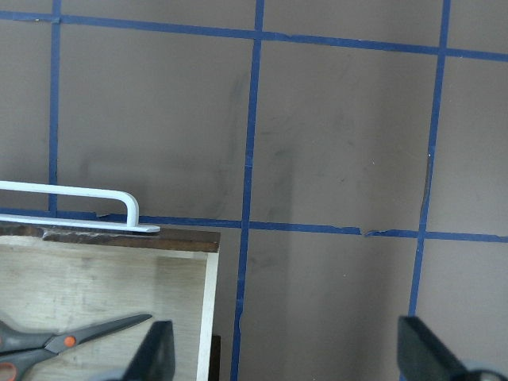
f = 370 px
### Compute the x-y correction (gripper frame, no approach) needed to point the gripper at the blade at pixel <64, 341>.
left 198 mm, down 105 mm

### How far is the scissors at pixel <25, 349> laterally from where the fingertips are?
left 234 mm

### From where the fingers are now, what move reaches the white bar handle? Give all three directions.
left 122 mm, up 12 mm, forward 170 mm

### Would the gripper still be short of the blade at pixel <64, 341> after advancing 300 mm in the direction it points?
no

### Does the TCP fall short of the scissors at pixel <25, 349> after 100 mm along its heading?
yes

